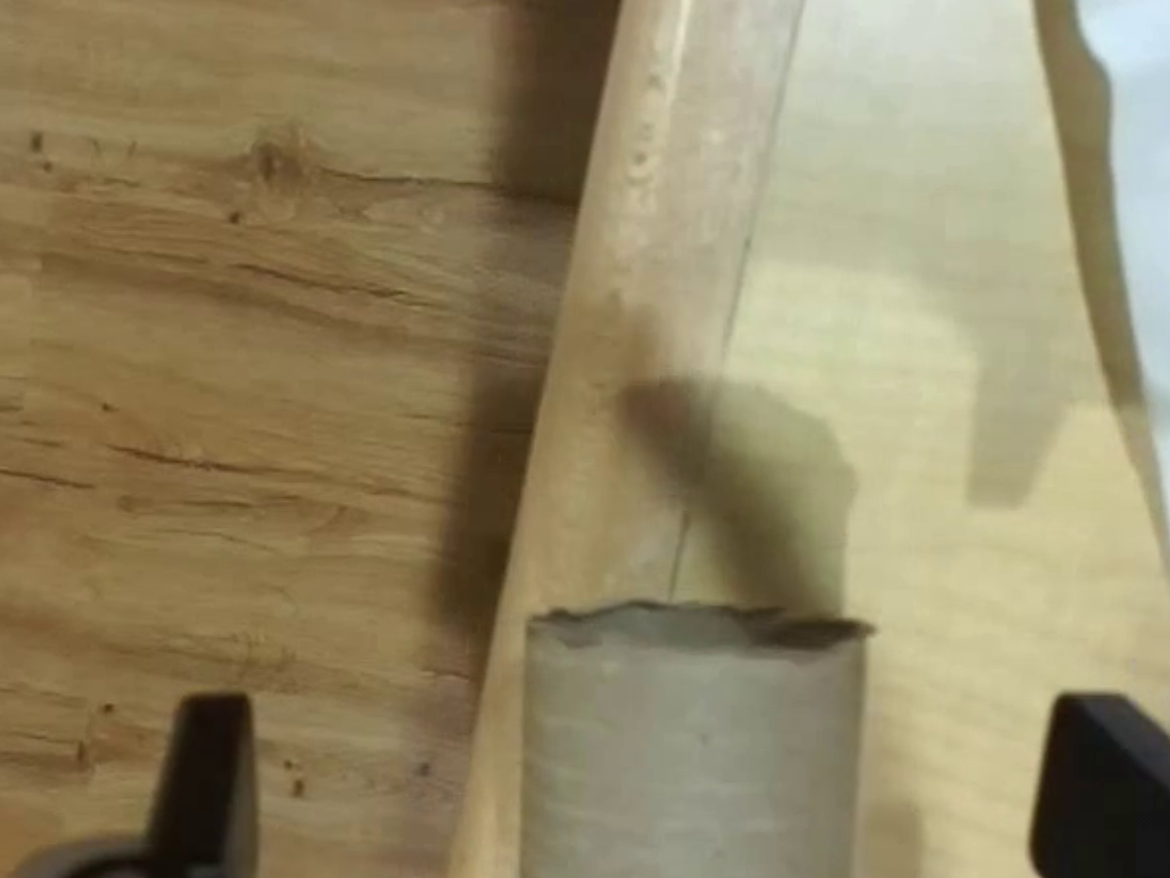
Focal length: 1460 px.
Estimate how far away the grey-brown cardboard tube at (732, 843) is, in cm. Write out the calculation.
Actual span ~ 4.0 cm
Edge pixels: (523, 833), (852, 849)
Apparent span = sqrt((852 - 523)**2 + (849 - 833)**2) = 329 px
Distance from the camera = focal length * actual span / apparent span = 1460 * 4.0 / 329 = 17.8 cm
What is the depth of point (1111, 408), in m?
0.194
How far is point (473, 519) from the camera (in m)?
0.995
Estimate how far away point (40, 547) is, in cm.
106.7
